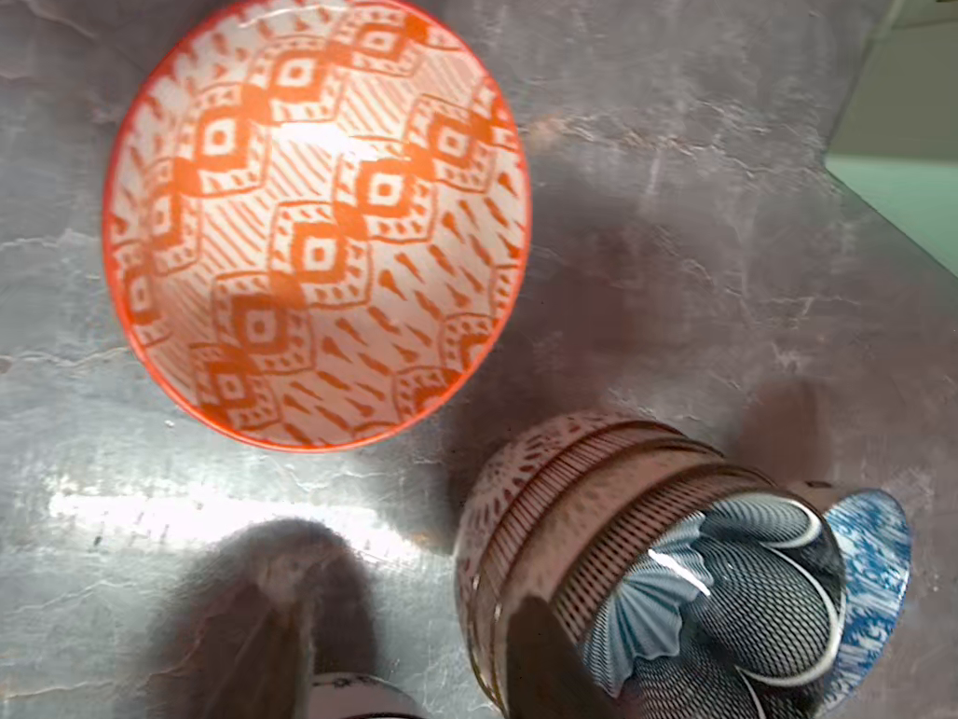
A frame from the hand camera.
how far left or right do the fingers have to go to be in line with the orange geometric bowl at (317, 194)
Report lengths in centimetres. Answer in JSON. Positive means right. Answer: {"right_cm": -3.0}
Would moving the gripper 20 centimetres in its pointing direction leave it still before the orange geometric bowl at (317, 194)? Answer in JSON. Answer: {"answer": false}
